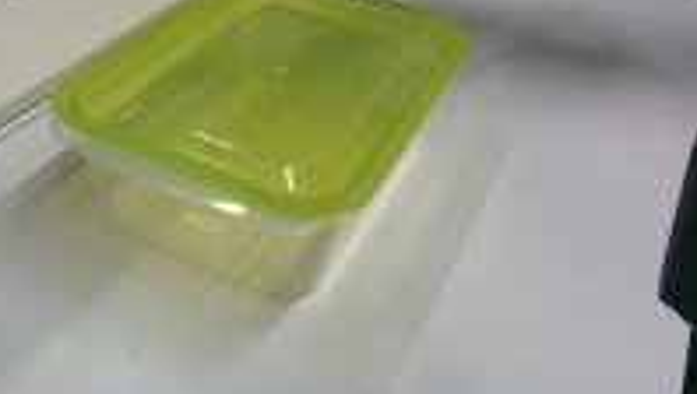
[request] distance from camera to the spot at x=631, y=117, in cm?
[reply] That's 38.1cm.
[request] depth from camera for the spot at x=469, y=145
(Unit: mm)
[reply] Looks like 342mm.
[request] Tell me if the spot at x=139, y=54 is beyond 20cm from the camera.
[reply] Yes.
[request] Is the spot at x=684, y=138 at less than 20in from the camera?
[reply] Yes.
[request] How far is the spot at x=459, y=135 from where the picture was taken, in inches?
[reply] About 13.7in.
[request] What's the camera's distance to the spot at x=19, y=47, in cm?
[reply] The camera is 32.4cm from the spot at x=19, y=47.
